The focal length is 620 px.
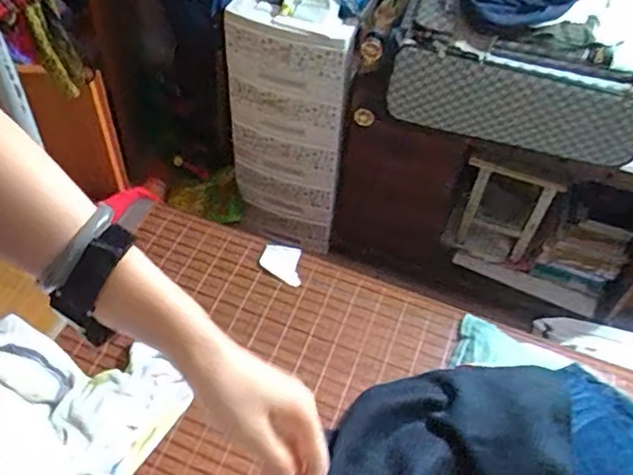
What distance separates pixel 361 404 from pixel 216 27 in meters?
1.005

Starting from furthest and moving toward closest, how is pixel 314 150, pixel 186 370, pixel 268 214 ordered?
pixel 268 214 → pixel 314 150 → pixel 186 370

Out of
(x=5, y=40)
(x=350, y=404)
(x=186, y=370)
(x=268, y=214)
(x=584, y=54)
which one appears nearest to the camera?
(x=186, y=370)

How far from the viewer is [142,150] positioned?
2.133 meters

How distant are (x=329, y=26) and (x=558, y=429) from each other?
101.3 cm

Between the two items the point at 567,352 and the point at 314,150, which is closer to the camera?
the point at 567,352

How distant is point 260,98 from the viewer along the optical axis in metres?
1.643

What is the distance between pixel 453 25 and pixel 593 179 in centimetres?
47.9

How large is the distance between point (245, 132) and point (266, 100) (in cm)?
16.5

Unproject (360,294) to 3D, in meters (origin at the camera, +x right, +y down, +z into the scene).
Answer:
(0.103, 0.135, 1.478)

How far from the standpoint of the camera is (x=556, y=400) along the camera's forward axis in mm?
1222

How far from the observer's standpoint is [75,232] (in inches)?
15.13

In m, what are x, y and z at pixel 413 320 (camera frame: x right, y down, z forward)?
(0.219, 0.189, 1.429)

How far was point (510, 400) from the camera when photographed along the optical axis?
1.228 m

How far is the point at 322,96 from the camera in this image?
5.151ft

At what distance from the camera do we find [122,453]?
1221 mm

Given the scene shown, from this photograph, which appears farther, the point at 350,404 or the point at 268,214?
the point at 268,214

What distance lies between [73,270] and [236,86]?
1360 mm

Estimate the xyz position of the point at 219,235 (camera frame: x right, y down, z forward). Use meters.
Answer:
(-0.249, -0.004, 1.565)

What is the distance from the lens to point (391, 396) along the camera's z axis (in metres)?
1.299

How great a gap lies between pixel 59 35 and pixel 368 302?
2.875 feet

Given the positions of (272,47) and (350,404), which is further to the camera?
(272,47)

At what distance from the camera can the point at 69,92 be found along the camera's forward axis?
4.062 feet
